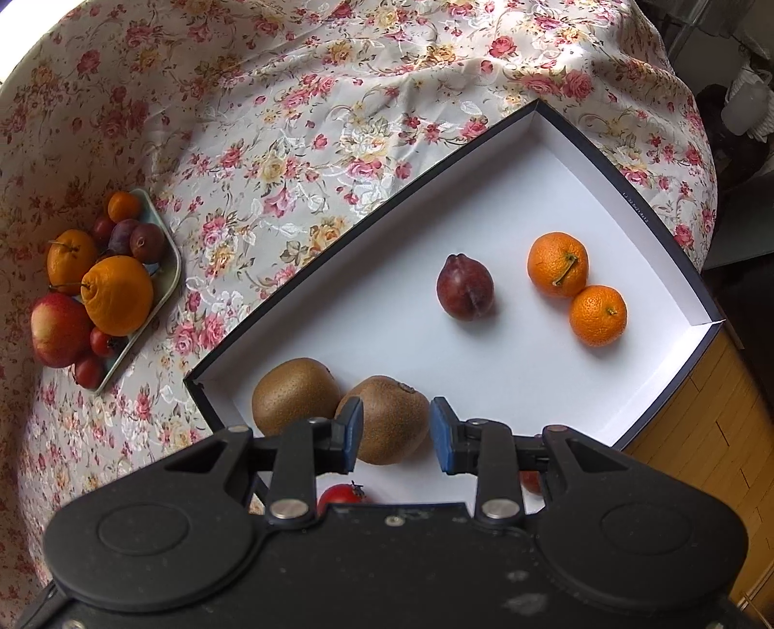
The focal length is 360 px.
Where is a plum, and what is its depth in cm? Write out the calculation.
Pixel: (464, 288)
Endpoints: (452, 317), (479, 262)
Apparent size = sqrt((479 - 452)^2 + (317 - 262)^2) = 61 px
True size ≈ 3.7 cm
Depth = focal length * true size / apparent size = 360 * 3.7 / 61 = 21.8 cm
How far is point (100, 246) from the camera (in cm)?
26.4
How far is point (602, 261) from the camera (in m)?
0.229
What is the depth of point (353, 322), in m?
0.240
